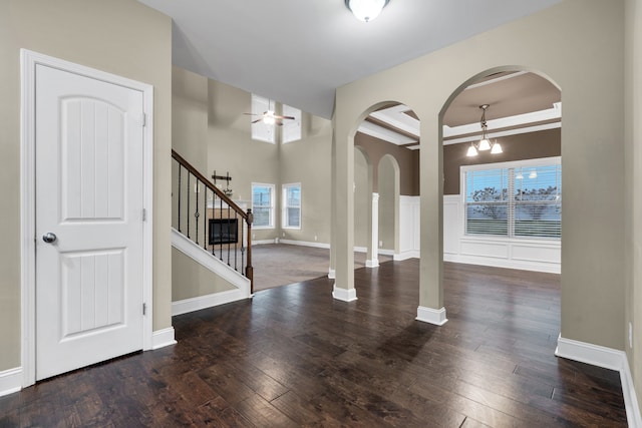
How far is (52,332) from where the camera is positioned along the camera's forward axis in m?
2.03

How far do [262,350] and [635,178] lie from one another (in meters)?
2.74

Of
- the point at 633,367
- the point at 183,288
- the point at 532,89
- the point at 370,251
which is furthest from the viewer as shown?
the point at 370,251

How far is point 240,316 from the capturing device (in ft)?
10.7

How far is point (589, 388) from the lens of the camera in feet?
6.33

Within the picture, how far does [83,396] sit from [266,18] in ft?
10.2

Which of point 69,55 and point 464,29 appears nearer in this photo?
point 69,55

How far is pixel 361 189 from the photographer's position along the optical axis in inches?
327

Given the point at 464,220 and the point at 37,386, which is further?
the point at 464,220

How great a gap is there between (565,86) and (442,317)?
2320 mm

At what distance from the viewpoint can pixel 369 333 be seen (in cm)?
283

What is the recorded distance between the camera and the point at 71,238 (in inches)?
83.3

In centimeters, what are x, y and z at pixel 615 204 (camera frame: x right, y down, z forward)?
(213, -7, 214)

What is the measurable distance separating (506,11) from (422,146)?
1276 mm

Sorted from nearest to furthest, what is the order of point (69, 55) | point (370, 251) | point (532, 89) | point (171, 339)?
point (69, 55), point (171, 339), point (532, 89), point (370, 251)

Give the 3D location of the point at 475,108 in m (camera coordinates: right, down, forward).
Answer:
(2.52, -1.71, 4.82)

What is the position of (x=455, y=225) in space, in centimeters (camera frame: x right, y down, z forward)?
(310, 25, 681)

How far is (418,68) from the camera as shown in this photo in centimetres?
317

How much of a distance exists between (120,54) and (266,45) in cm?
130

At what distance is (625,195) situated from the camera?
2.08 meters

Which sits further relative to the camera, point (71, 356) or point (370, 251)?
point (370, 251)

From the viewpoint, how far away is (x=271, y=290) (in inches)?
171

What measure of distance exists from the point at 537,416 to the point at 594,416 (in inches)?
12.8
